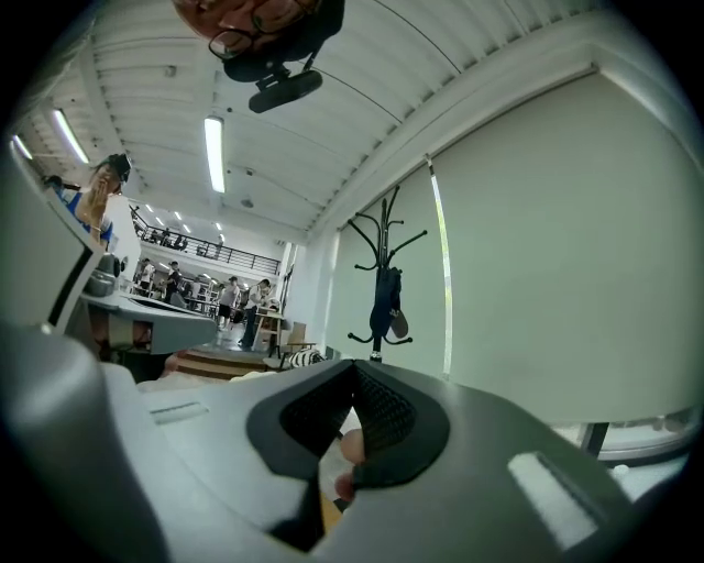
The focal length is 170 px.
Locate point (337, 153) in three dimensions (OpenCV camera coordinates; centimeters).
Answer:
(-17.3, -139.6, 161.9)

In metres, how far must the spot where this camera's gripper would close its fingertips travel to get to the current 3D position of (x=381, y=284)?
0.552

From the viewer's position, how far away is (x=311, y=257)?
9.756 ft

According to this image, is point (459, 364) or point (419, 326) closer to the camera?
point (459, 364)

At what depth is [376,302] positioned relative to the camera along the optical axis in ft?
1.984

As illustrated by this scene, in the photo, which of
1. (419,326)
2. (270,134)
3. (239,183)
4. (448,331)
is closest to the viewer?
(448,331)

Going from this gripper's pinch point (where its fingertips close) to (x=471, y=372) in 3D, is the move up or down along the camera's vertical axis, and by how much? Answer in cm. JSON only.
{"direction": "down", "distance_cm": 44.7}

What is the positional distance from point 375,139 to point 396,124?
10.32 inches

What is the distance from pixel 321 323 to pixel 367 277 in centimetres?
105.8

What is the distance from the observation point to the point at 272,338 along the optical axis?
3142mm

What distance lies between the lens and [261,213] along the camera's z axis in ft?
9.391

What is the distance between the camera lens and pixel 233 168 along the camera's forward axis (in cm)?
176.5

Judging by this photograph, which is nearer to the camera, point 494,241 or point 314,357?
point 494,241

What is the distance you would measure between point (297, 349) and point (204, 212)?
121.15 inches

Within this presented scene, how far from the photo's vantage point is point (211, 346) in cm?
238.7

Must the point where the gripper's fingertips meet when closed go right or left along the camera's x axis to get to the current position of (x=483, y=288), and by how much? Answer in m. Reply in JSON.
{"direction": "right", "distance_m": 0.710}

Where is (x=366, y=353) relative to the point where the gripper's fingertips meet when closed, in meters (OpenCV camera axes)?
(0.138, 0.648, 1.315)

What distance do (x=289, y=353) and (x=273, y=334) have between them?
150.3 cm

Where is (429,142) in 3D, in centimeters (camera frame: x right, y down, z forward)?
(65.5, -114.2, 110.4)

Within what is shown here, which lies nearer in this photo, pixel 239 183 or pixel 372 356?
pixel 372 356

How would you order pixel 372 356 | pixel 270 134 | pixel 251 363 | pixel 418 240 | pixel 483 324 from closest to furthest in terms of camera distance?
1. pixel 372 356
2. pixel 483 324
3. pixel 418 240
4. pixel 270 134
5. pixel 251 363

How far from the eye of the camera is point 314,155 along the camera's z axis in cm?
165.4

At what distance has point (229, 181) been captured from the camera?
1999mm

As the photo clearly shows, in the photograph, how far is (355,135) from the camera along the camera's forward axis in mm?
1392

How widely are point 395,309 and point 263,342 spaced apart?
333.4 cm

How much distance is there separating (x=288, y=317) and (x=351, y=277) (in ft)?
7.849

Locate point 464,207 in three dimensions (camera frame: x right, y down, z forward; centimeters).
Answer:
(73.7, -45.5, 91.9)
